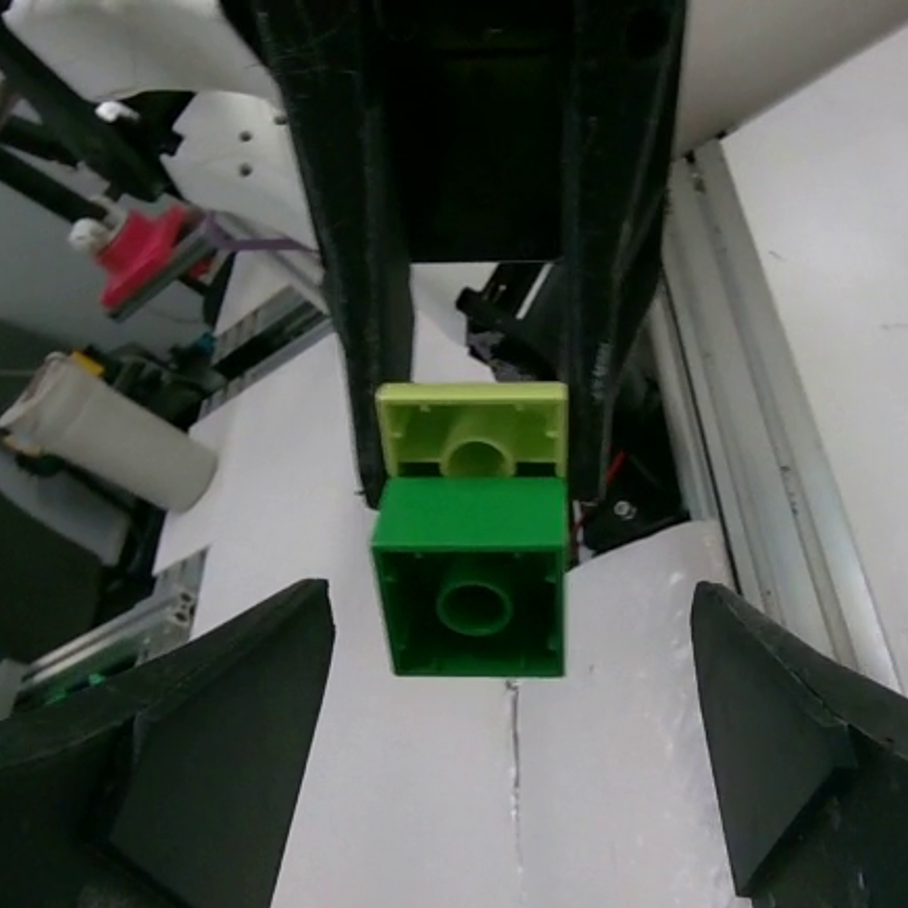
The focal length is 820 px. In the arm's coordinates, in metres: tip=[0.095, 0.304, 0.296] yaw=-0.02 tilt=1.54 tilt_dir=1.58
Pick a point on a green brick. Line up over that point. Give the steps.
Green brick: pixel (469, 550)
Where the gripper would land: (508, 599)
Offset right in the image ≈ 0.008 m (measured in the arm's xy plane; from this camera angle, the point appears left of the landing spot)
Offset up in the image ≈ -0.004 m
Image right, in the arm's axes = (cos(yaw), sin(yaw)) = (cos(-0.02), sin(-0.02)) = (1.000, -0.020)
Image up, in the arm's axes = (-sin(yaw), cos(yaw)) = (0.020, 1.000)
Move = offset right * image right + offset up * image up = 0.008 * (1.000, -0.020) + (-0.004) * (0.020, 1.000) = (0.008, -0.004) m
New position = tip + move = (0.095, 0.304) + (0.008, -0.004) = (0.103, 0.300) m
Distance to move = sqrt(0.008^2 + (-0.004)^2) = 0.009 m
Lined up before moving (within 0.02 m)? 0.009 < 0.02, so yes
